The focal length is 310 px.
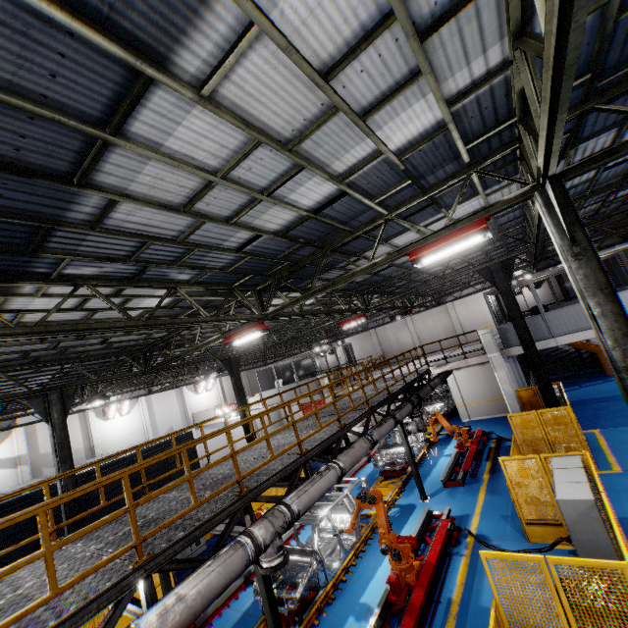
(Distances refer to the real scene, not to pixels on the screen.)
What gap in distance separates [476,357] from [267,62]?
16.7 meters

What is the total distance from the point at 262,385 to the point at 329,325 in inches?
973

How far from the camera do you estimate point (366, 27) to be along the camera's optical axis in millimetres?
3092

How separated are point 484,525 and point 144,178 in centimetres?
1252

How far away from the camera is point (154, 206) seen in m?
4.66

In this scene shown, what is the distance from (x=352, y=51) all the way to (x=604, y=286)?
211 inches

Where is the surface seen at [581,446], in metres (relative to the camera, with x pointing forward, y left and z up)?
(10.91, -9.29, -4.62)

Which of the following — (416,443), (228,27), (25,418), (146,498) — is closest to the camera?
(228,27)

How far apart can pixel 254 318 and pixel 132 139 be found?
21.0ft

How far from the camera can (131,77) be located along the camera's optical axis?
2885 millimetres

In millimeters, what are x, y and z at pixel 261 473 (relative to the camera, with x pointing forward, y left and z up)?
(7238, 1210, -3676)

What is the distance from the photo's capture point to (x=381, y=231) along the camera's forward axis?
7590 millimetres

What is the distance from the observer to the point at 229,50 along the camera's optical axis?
2.90 m

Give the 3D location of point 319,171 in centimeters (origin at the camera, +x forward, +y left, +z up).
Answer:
(503, -9, 229)

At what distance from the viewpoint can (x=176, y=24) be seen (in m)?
2.59

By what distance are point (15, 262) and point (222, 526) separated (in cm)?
630

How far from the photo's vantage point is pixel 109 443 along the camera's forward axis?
24938 mm

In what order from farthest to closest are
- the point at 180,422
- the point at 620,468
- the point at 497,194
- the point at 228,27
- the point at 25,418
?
the point at 180,422 > the point at 25,418 > the point at 620,468 > the point at 497,194 > the point at 228,27

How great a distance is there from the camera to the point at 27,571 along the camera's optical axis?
5617 millimetres

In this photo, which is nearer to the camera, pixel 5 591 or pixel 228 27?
pixel 228 27

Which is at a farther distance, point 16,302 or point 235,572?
point 16,302

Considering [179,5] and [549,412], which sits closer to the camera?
[179,5]

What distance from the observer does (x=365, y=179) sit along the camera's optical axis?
582 centimetres
